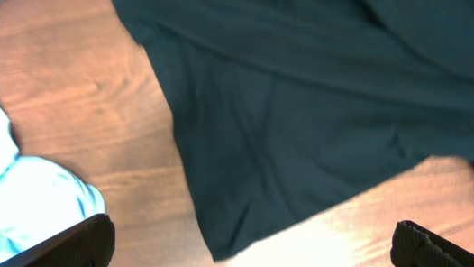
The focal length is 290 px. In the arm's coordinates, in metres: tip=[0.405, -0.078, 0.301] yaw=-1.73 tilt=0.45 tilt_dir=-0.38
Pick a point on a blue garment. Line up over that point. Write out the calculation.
Blue garment: pixel (29, 199)
Going straight down, the gripper lands at: (230, 147)
Gap right in the image ≈ -0.249 m
Gap up in the image ≈ -0.064 m
Image right, in the arm's axes = (cos(yaw), sin(yaw)) = (cos(-1.73), sin(-1.73)) = (-0.159, -0.987)
Image up, in the arm's axes = (-sin(yaw), cos(yaw)) = (0.987, -0.159)
Move = gap right × image right + gap up × image up = -0.249 × (-0.159, -0.987) + (-0.064) × (0.987, -0.159) = (-0.024, 0.256) m
New position = tip + move = (0.405, -0.078) + (-0.024, 0.256) = (0.381, 0.178) m
Length of the move = √((-0.024)² + 0.256²) = 0.257 m
Lined up already (within 0.02 m)? 0.257 ≥ 0.02, so no
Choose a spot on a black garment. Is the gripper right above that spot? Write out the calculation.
Black garment: pixel (342, 69)
Going straight down, the gripper lands at: (230, 147)
Gap right in the image ≈ 0.152 m
Gap up in the image ≈ 0.109 m
Image right, in the arm's axes = (cos(yaw), sin(yaw)) = (cos(-1.73), sin(-1.73)) = (-0.159, -0.987)
Image up, in the arm's axes = (-sin(yaw), cos(yaw)) = (0.987, -0.159)
Move = gap right × image right + gap up × image up = 0.152 × (-0.159, -0.987) + 0.109 × (0.987, -0.159) = (0.083, -0.167) m
New position = tip + move = (0.405, -0.078) + (0.083, -0.167) = (0.488, -0.245) m
Length of the move = √(0.083² + (-0.167)²) = 0.186 m
Lined up (within 0.02 m)? 0.186 ≥ 0.02, so no
